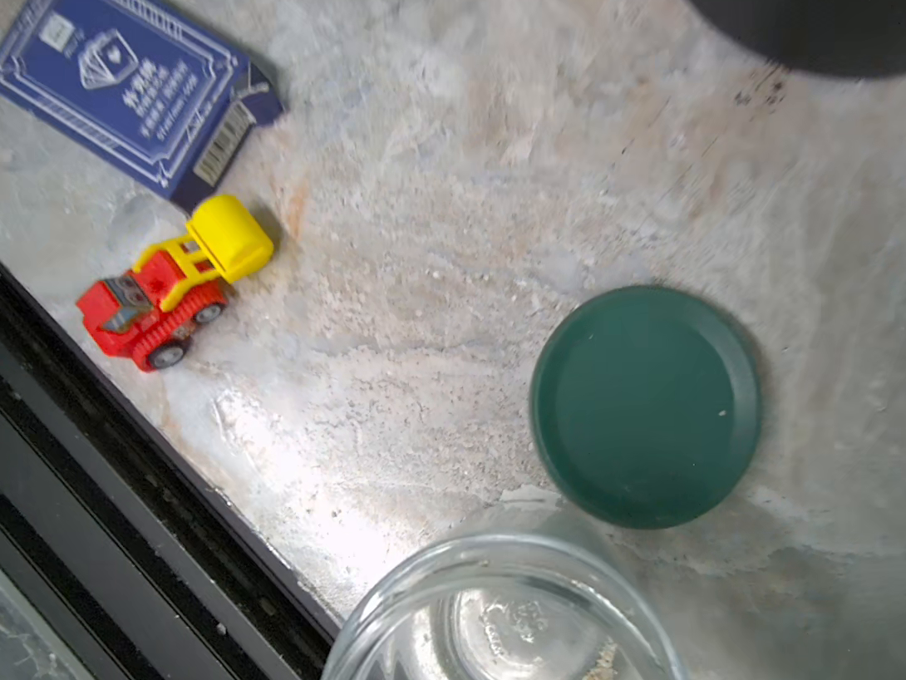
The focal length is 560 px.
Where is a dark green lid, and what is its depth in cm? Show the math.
Pixel: (645, 376)
Edges: (531, 407), (759, 407)
Apparent span = 759 − 531 = 228 px
True span ≈ 8.0 cm
Distance from the camera = focal length × true span / apparent span = 560 × 8.0 / 228 = 19.6 cm
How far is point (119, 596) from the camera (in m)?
0.215
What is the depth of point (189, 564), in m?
0.213
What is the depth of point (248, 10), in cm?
23.2
